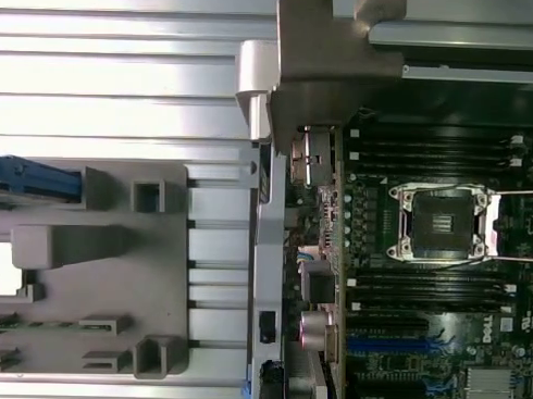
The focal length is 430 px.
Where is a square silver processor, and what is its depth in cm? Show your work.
Location: (488, 385)
Edge pixels: (466, 391), (511, 391)
Apparent size = 511 - 466 = 45 px
Real size: about 4.5 cm
Distance from the camera = focal length * real size / apparent size = 430 * 4.5 / 45 = 43.0 cm
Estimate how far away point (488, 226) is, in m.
0.393
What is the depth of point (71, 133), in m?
0.417
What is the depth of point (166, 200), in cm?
38.2
